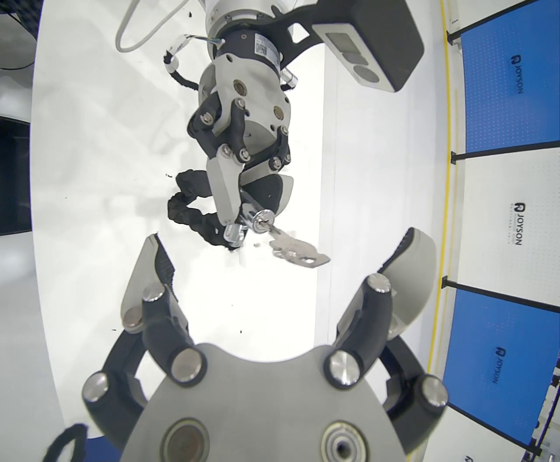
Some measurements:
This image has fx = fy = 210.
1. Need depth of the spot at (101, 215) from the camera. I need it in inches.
13.9 in
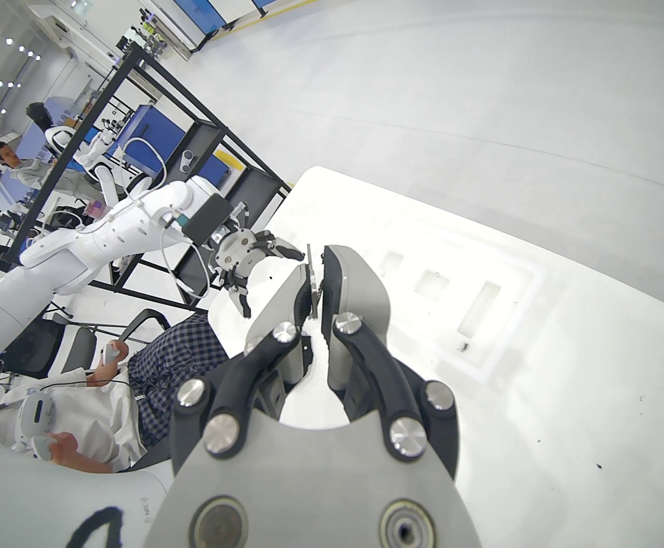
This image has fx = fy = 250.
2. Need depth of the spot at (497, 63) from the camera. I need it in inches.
52.6 in
